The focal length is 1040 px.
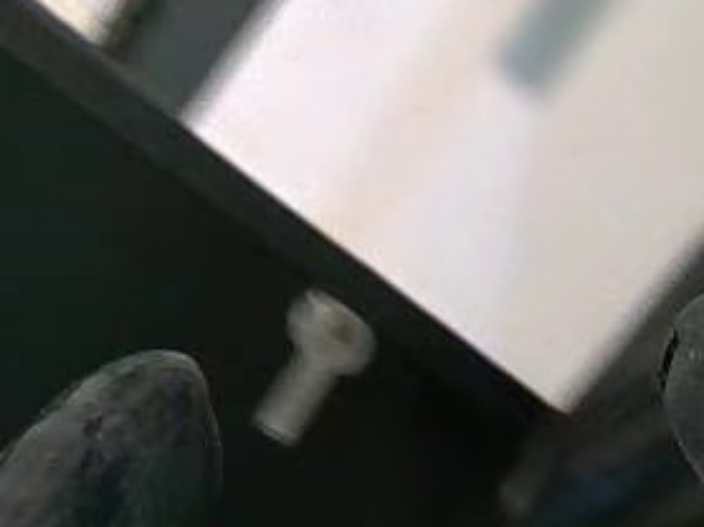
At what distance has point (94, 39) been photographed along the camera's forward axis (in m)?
0.702

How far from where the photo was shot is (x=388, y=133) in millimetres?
665

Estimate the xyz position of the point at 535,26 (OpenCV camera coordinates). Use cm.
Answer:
(11.3, -14.5, 62.4)

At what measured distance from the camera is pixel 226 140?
2.286 feet

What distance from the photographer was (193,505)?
0.315 ft

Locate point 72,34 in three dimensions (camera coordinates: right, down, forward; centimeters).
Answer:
(-19.4, -15.9, 70.9)

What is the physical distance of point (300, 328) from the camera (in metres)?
0.739

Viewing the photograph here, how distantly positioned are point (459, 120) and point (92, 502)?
0.592m

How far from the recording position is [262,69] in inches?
26.69

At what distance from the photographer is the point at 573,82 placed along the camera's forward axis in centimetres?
62.6

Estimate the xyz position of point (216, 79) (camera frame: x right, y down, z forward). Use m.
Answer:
(-0.091, -0.123, 0.688)

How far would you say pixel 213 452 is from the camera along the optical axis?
0.106 meters

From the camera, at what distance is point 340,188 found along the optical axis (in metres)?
0.686
